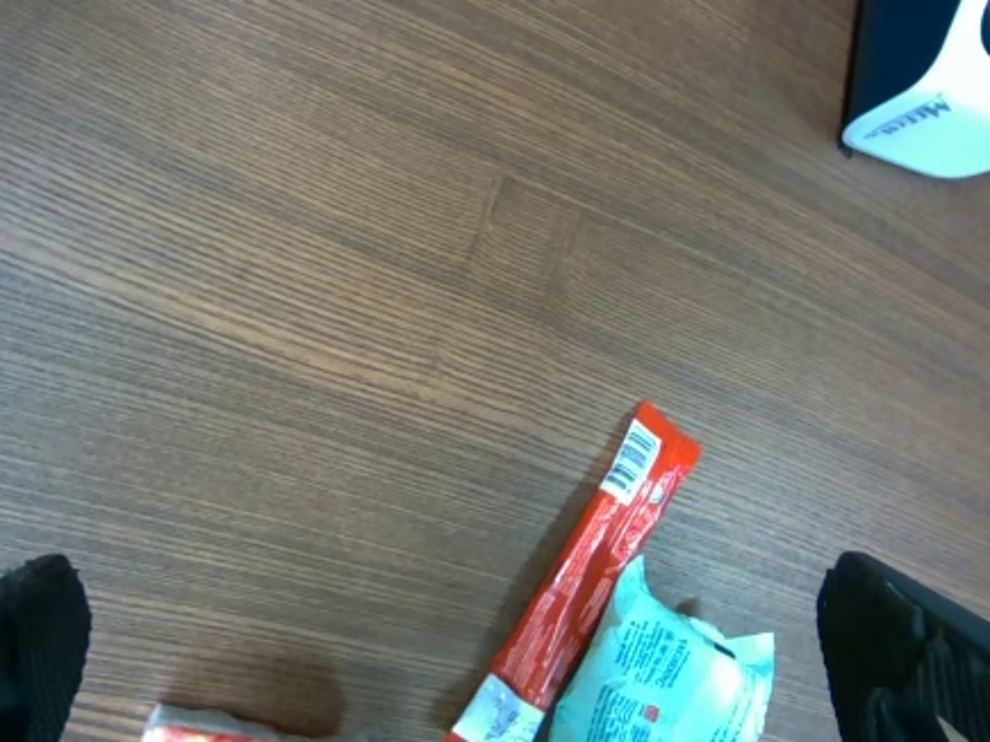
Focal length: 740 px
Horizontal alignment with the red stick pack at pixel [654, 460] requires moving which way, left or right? right
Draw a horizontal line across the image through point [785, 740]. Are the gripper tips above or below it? above
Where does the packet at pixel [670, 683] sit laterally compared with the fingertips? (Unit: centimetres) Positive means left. -7.9
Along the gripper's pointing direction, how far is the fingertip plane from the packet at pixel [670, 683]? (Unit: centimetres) 11.6
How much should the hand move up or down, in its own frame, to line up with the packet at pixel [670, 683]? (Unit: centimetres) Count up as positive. -16.2
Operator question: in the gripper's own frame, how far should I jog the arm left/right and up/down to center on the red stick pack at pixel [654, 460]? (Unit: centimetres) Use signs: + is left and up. (-8.3, -11.0)
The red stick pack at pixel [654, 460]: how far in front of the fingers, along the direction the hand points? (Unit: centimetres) 18.2
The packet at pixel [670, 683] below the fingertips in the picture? yes
